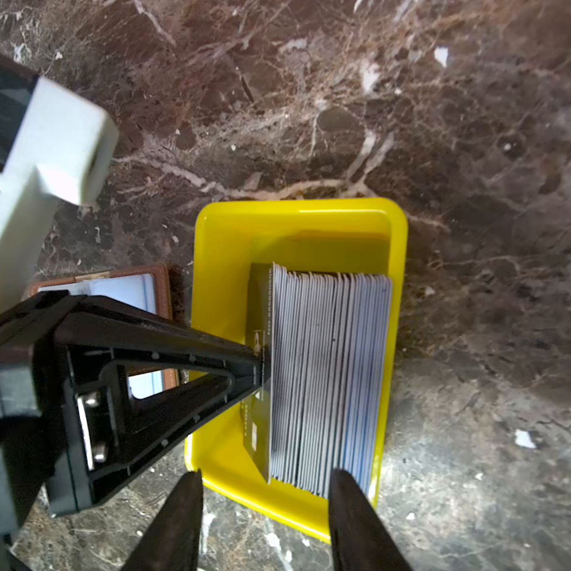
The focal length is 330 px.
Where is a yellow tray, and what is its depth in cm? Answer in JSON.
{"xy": [229, 241], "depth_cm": 16.9}
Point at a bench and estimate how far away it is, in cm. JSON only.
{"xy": [556, 151], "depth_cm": 12.8}
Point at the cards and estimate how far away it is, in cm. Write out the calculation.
Position in the image: (330, 383)
Edges: (300, 488), (322, 273)
Apparent span = sqrt((322 - 300)^2 + (488 - 273)^2) = 216 px
True span ≈ 8.5 cm
Distance from the camera = focal length * true span / apparent span = 330 * 8.5 / 216 = 13.0 cm
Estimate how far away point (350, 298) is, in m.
0.124
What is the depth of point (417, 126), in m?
0.150
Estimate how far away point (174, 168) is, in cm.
21.9
